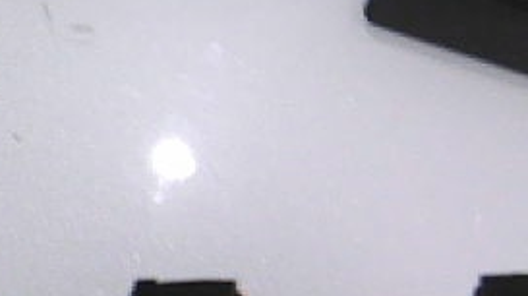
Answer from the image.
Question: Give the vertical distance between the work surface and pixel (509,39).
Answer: about 0.000 meters

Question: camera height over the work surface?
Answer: about 0.379 meters

